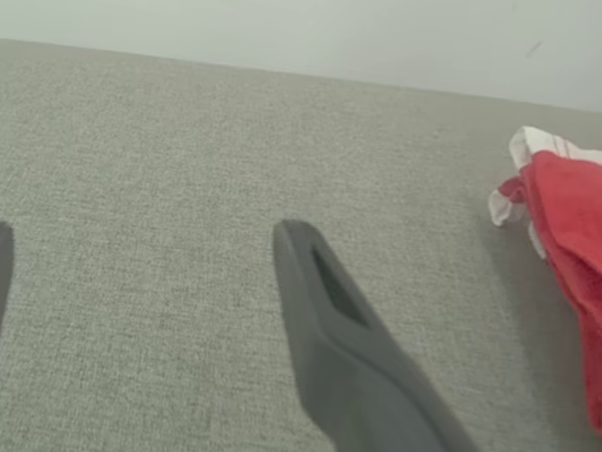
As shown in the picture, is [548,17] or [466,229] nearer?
[466,229]

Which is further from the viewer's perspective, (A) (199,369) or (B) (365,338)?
(A) (199,369)

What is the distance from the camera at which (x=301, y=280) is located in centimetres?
9.9

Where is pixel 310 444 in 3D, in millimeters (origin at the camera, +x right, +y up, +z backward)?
(3, -72, -216)

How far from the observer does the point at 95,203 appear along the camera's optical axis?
0.286m

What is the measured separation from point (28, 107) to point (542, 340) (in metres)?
0.288

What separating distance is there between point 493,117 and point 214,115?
189 mm

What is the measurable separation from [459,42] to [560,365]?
0.460 meters

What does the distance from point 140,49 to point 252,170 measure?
0.359 meters

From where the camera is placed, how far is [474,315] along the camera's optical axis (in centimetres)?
27.8

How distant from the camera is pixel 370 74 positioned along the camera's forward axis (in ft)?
2.193

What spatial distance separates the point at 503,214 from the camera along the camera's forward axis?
0.335 m

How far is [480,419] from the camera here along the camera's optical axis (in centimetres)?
23.9

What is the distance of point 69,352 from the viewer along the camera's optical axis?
218 mm

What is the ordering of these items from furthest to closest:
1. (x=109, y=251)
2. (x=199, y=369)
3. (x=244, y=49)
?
1. (x=244, y=49)
2. (x=109, y=251)
3. (x=199, y=369)

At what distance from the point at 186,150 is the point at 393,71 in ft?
1.247

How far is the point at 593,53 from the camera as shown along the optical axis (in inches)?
26.75

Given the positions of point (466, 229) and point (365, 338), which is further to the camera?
point (466, 229)

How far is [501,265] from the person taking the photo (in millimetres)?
307

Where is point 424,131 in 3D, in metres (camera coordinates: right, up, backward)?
(0.073, 0.058, -0.417)

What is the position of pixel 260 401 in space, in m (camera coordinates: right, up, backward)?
(-0.014, -0.060, -0.223)

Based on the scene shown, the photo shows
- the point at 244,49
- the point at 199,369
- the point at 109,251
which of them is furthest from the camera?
the point at 244,49

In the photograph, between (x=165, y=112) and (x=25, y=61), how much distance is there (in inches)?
5.10
